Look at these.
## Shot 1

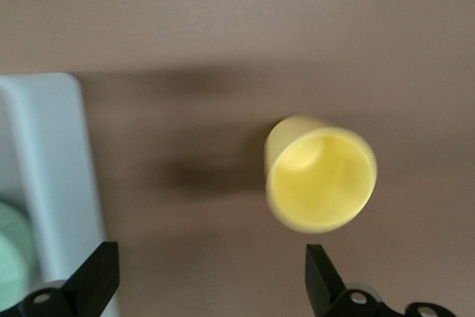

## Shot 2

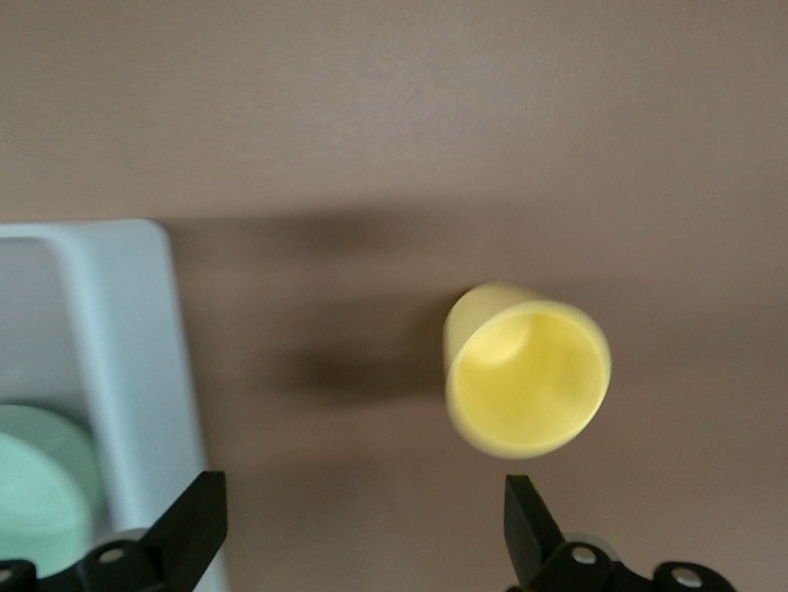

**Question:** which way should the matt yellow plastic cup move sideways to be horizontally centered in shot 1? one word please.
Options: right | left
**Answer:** left

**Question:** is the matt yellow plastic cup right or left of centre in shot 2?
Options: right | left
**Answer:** right

